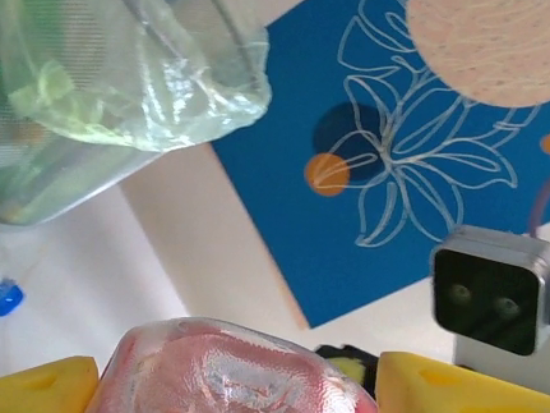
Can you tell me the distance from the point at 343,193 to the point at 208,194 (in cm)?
20.6

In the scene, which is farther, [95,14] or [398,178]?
[398,178]

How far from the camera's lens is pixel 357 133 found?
702 mm

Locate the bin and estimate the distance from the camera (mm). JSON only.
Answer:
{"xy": [74, 78], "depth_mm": 350}

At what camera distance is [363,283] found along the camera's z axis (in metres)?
0.726

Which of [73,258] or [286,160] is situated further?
[286,160]

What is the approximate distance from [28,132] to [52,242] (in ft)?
0.652

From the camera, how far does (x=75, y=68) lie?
34.4cm

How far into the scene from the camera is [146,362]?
3.21 inches

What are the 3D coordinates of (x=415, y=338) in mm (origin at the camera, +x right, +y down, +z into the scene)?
(192, 181, 716)

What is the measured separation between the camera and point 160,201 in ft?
2.613

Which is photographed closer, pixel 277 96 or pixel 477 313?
pixel 477 313

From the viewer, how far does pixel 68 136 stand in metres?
0.384

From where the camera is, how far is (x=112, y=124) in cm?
38.1

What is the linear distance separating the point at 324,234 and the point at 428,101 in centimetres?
22.7

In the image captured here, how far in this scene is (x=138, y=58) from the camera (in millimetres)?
336

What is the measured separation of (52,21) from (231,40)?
0.802ft

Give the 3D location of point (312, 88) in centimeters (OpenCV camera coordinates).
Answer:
(5.1, -16.6, 71.0)
